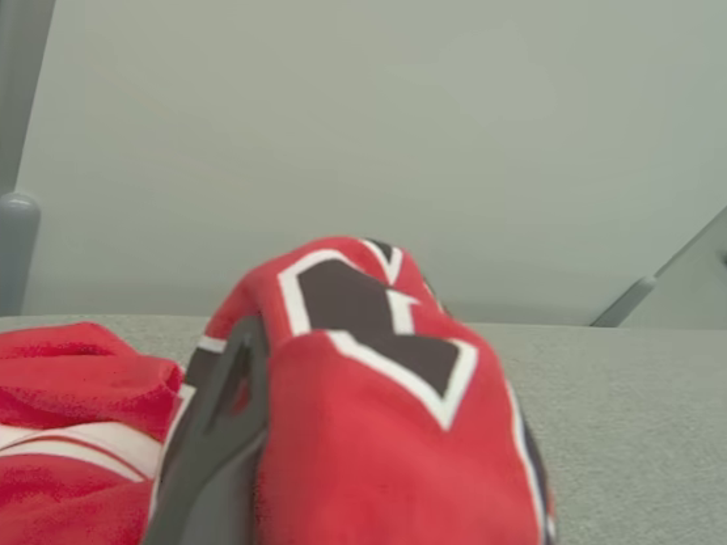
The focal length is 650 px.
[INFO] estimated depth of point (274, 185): 66.7 cm
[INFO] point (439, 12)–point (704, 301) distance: 167.0 cm
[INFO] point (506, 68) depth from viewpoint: 69.3 cm
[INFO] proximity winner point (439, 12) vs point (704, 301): point (439, 12)
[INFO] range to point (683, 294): 194.7 cm
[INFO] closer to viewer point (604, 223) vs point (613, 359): point (613, 359)
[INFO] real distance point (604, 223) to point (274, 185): 50.9 cm
